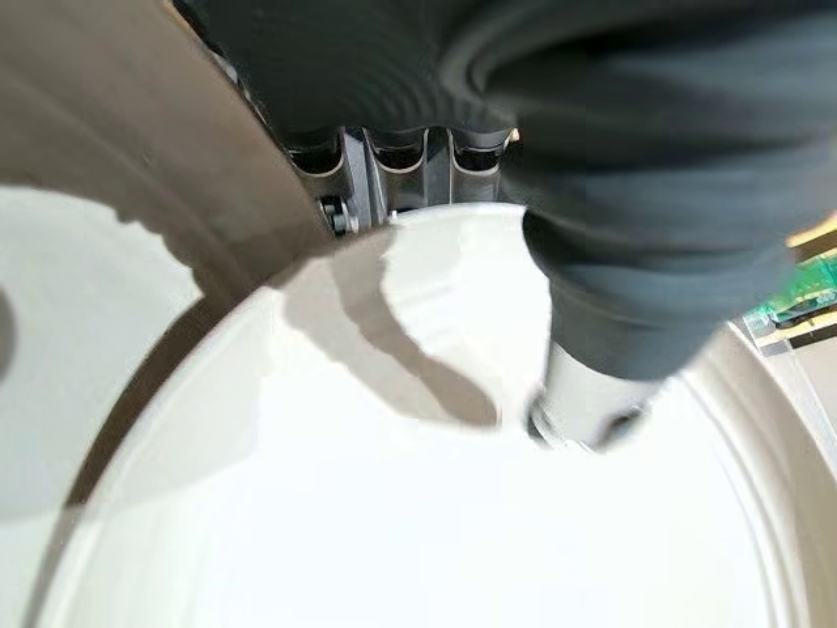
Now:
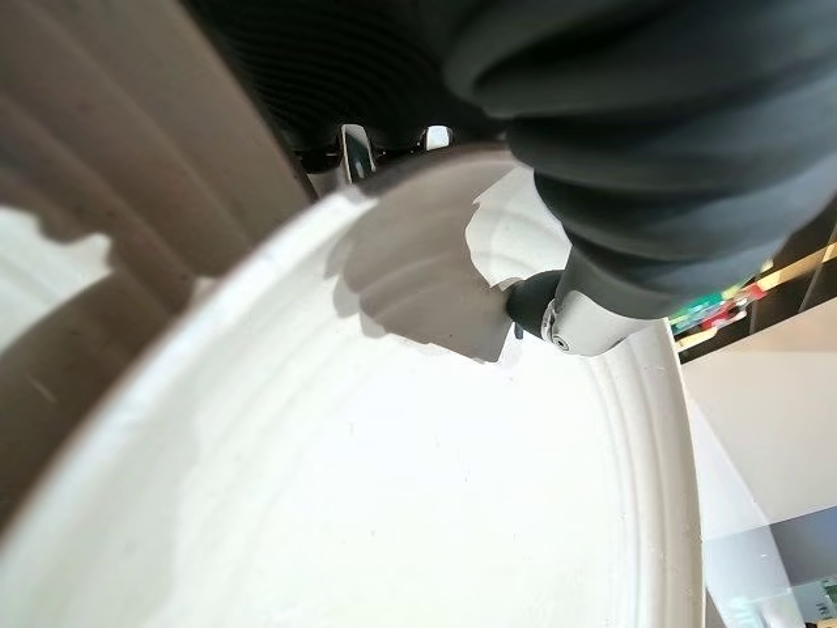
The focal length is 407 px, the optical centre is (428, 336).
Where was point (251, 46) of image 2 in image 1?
on the gripper
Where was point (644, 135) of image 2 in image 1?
on the gripper
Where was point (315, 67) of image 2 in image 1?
on the gripper
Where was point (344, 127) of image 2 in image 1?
on the gripper
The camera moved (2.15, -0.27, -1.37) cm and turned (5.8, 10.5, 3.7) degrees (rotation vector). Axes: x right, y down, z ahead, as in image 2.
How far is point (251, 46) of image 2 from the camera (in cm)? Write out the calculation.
Match in image 1: it moves with the camera, so can't triangulate
Depth by eye ~ 6.3 cm
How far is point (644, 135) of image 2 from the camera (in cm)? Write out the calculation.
Match in image 1: it moves with the camera, so can't triangulate
Depth by eye ~ 4.3 cm
